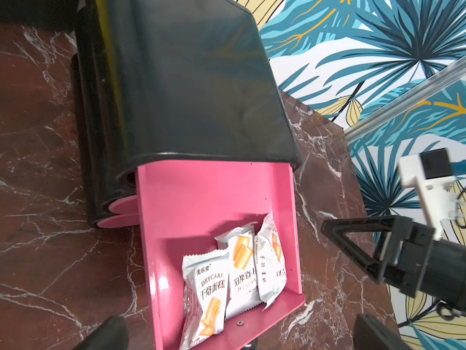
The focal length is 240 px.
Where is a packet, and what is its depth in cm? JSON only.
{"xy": [206, 268], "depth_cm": 20.2}
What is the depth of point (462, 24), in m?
0.551
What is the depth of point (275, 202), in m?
0.291
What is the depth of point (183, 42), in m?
0.208
